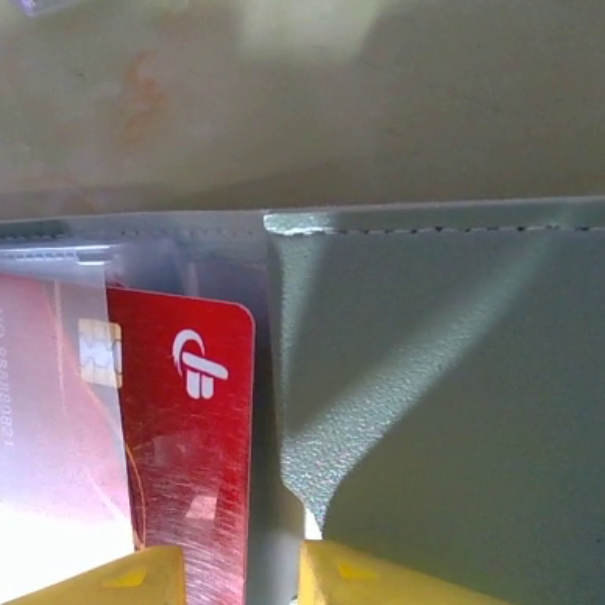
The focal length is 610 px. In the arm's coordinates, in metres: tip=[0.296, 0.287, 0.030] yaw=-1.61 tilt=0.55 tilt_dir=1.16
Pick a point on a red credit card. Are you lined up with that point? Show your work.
Red credit card: at (189, 412)
Going straight down, the gripper lands at: (245, 568)
Error right in the image ≈ -0.008 m
Error up in the image ≈ 0.025 m
Image right, in the arm's axes = (cos(yaw), sin(yaw)) = (cos(-1.61), sin(-1.61)) = (-0.039, -0.999)
Image up, in the arm's axes = (-sin(yaw), cos(yaw)) = (0.999, -0.039)
Move = error right * image right + error up * image up = -0.008 * (-0.039, -0.999) + 0.025 * (0.999, -0.039) = (0.025, 0.007) m
Target = tip + move = (0.296, 0.287) + (0.025, 0.007) = (0.321, 0.294) m
Distance to move = sqrt(0.025^2 + 0.007^2) = 0.026 m
Lined up (within 0.02 m)? 0.026 >= 0.02, so no
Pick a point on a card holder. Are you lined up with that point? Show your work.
Card holder: at (476, 396)
Going straight down, the gripper lands at: (245, 568)
Error right in the image ≈ 0.031 m
Error up in the image ≈ 0.031 m
Image right, in the arm's axes = (cos(yaw), sin(yaw)) = (cos(-1.61), sin(-1.61)) = (-0.039, -0.999)
Image up, in the arm's axes = (-sin(yaw), cos(yaw)) = (0.999, -0.039)
Move = error right * image right + error up * image up = 0.031 * (-0.039, -0.999) + 0.031 * (0.999, -0.039) = (0.030, -0.032) m
Target = tip + move = (0.296, 0.287) + (0.030, -0.032) = (0.326, 0.255) m
Distance to move = sqrt(0.030^2 + (-0.032)^2) = 0.044 m
Lined up (within 0.02 m)? 0.044 >= 0.02, so no
